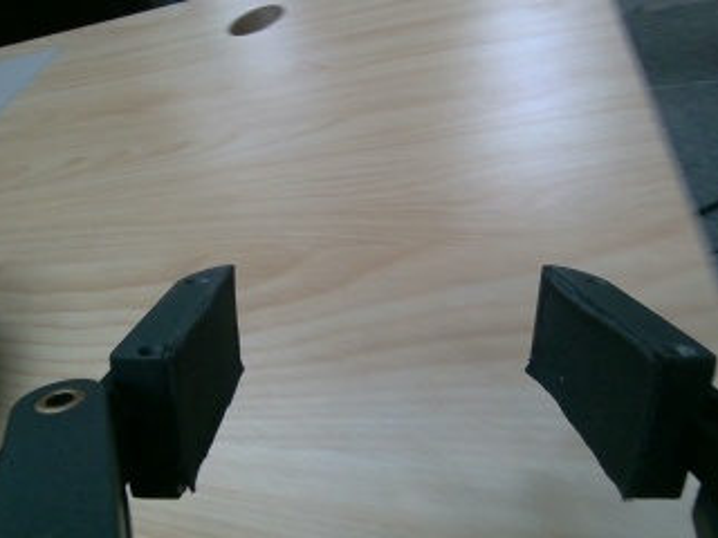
In this image, the depth of point (281, 252) is roughly 8.6 in.
Comparing point (611, 211) and point (52, 353), the more distant object is point (52, 353).
Between point (133, 474) and point (586, 180), the greater distance from the camera belongs to point (586, 180).
Measured from the camera, point (178, 364) is 2.8 in away.
Point (586, 180) and point (259, 261) sit about 5.6 in from each other.
